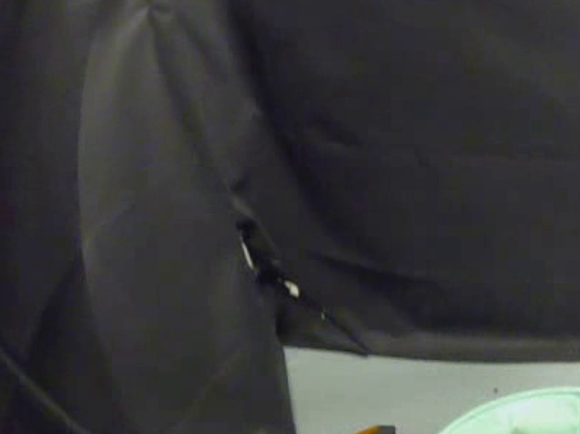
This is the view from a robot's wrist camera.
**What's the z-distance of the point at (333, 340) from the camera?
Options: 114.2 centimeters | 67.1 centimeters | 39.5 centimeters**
114.2 centimeters

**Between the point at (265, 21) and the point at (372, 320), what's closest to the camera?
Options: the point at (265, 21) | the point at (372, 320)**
the point at (265, 21)

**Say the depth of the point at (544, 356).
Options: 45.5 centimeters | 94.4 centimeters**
94.4 centimeters

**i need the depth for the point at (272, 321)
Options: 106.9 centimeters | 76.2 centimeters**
106.9 centimeters

